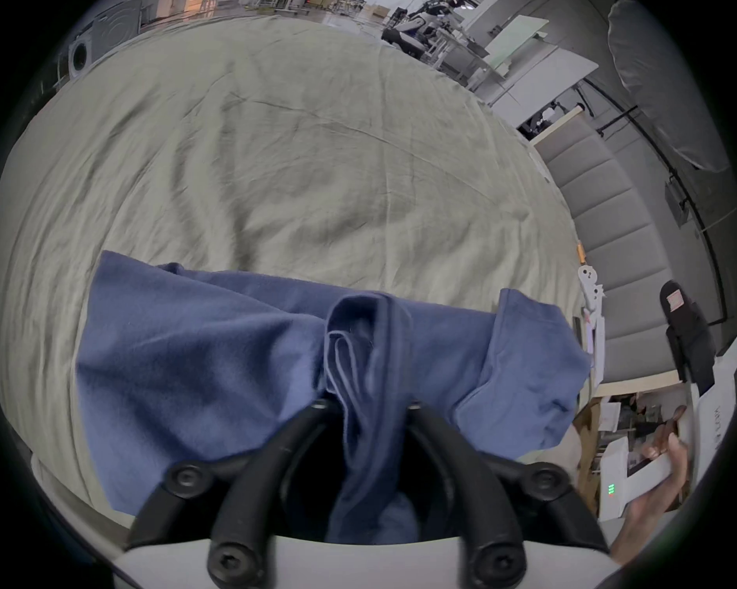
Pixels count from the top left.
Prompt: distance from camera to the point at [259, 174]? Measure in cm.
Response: 13.6

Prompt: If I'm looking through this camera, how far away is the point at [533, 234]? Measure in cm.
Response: 33.1

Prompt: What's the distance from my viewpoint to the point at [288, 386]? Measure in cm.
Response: 10.8

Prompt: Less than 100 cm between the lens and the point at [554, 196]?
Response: yes

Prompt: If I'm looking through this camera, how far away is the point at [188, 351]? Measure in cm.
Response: 8.5

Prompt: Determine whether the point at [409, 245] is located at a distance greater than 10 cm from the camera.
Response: yes

